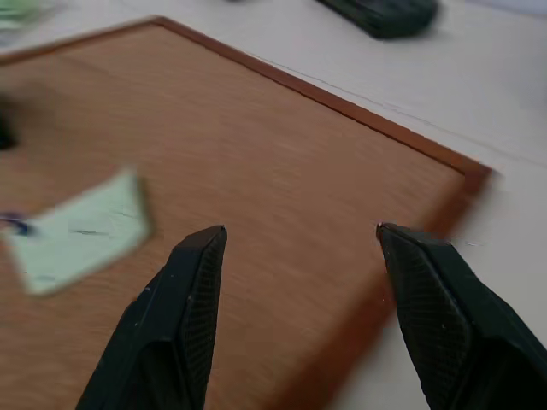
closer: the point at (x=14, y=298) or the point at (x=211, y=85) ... The point at (x=14, y=298)
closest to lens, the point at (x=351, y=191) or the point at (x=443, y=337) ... The point at (x=443, y=337)
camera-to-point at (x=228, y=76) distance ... 0.302 metres
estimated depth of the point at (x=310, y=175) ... 0.206 metres
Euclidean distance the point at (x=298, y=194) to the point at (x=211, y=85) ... 0.150 metres
